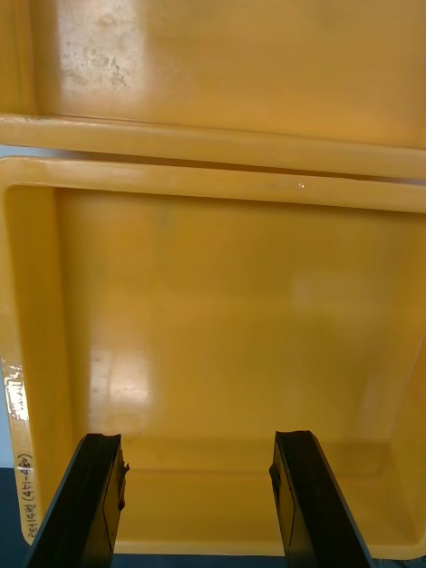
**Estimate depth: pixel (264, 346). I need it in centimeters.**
30.3 cm

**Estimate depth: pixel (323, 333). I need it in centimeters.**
30.2 cm

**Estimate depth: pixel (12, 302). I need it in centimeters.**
21.1 cm

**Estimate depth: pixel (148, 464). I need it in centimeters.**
34.3 cm

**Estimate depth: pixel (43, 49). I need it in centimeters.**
21.7 cm

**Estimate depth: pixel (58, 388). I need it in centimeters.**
28.1 cm

